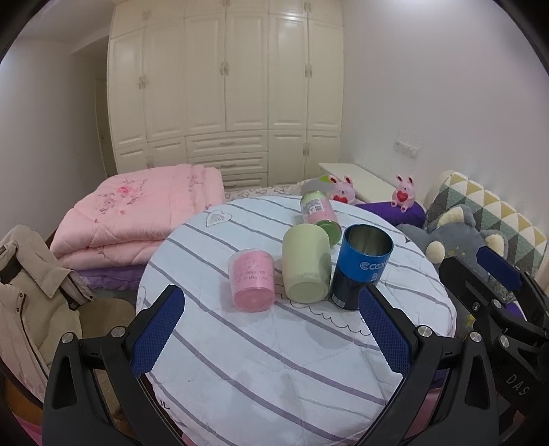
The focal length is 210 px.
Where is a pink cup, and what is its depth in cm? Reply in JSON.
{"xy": [250, 267], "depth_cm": 27.5}
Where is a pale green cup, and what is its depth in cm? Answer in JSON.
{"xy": [305, 243], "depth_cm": 30.0}
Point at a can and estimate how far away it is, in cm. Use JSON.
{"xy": [317, 211], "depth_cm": 39.4}
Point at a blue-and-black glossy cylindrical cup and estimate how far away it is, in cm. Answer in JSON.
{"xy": [366, 246], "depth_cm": 26.5}
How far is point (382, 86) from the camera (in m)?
1.242
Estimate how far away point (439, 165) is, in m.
0.926
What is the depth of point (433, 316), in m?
0.236
